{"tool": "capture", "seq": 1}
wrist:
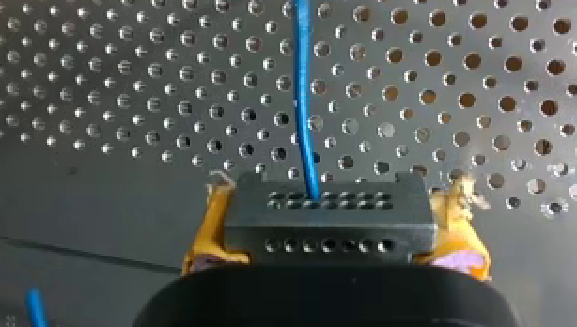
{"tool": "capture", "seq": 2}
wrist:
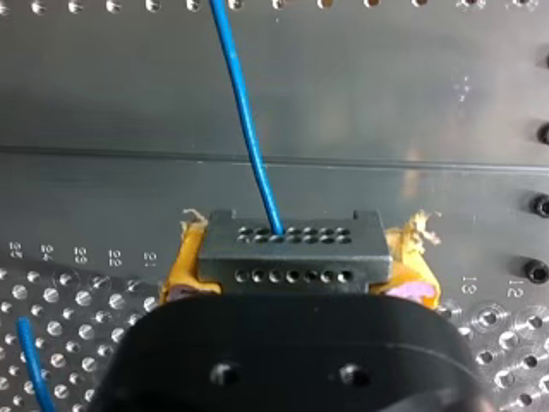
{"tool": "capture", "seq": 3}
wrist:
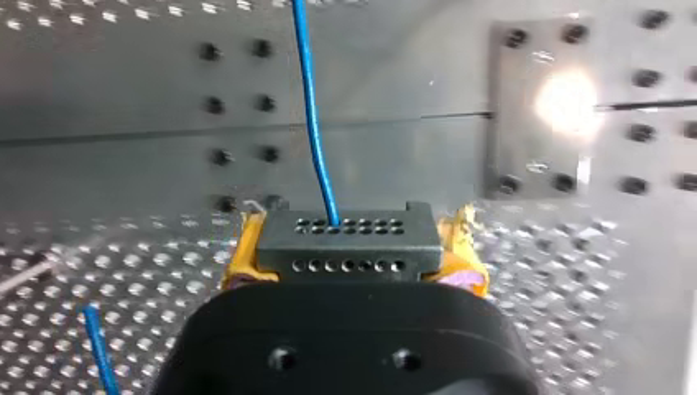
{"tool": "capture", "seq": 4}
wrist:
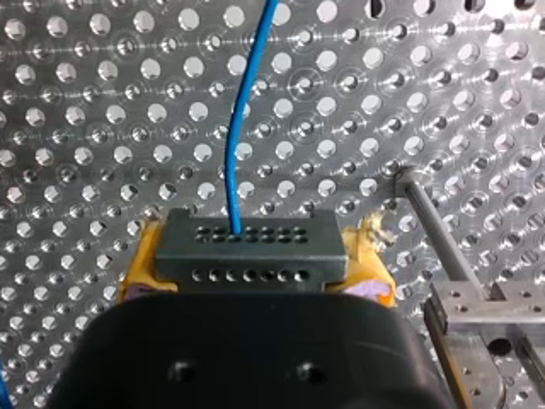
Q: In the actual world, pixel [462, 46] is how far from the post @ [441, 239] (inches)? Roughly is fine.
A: 4 inches
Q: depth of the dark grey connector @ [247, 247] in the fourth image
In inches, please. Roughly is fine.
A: 5 inches
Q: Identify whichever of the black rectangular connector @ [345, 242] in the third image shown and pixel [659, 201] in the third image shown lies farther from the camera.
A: pixel [659, 201] in the third image shown
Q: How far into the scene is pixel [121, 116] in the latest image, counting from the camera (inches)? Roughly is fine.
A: 10 inches
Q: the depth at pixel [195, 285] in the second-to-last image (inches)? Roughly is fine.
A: 13 inches
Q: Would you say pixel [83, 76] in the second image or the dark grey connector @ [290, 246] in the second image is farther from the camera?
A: pixel [83, 76] in the second image
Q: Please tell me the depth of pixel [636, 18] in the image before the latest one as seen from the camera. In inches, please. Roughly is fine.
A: 10 inches
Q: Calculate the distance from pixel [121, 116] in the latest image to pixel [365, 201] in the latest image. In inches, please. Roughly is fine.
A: 5 inches
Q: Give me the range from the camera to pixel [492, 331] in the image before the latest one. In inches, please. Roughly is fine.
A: 3 inches
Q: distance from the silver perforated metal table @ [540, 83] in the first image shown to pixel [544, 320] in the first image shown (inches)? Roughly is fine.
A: 5 inches
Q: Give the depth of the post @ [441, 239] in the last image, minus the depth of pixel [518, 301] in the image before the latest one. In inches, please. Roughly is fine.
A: -5 inches
